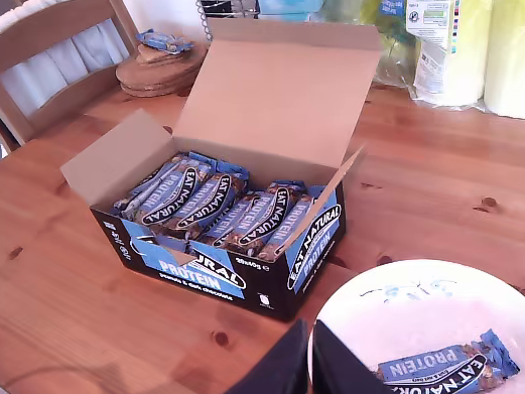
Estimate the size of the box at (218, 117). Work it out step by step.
True size ≈ 32.9 cm
Endpoints: (185, 288), (238, 19)
Apparent size = √((238 − 185)² + (288 − 19)²) = 274 px
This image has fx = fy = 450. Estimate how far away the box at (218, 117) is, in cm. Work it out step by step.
Depth = focal length × true size ÷ apparent size = 450 × 32.9 ÷ 274 = 54.0 cm
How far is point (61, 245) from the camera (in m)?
0.597
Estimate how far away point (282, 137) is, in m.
0.507
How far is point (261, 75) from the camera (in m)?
0.543
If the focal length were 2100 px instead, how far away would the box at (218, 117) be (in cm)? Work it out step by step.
Depth = focal length × true size ÷ apparent size = 2100 × 32.9 ÷ 274 = 252.2 cm
